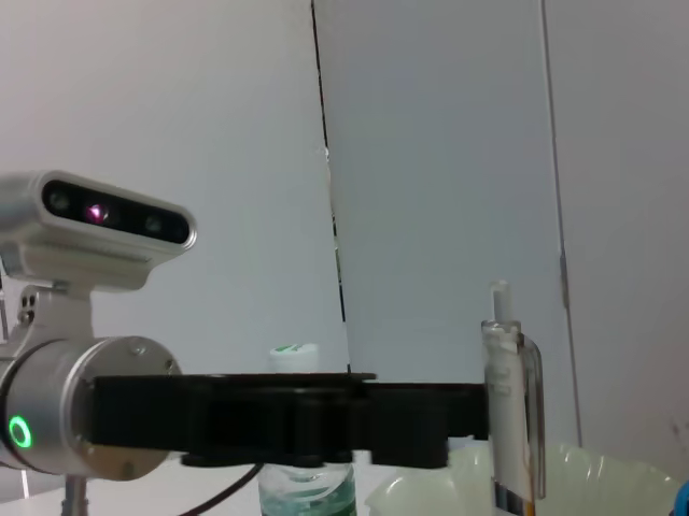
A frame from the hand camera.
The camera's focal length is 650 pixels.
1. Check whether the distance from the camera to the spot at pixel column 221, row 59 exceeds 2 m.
Nope.
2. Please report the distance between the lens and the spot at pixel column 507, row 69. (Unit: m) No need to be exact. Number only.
0.57
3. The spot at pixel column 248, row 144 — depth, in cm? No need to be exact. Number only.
84
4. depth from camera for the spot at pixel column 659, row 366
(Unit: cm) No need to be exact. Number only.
47
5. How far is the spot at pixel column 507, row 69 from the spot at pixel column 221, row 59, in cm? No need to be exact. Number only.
41
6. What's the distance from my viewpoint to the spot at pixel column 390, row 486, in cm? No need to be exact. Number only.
49
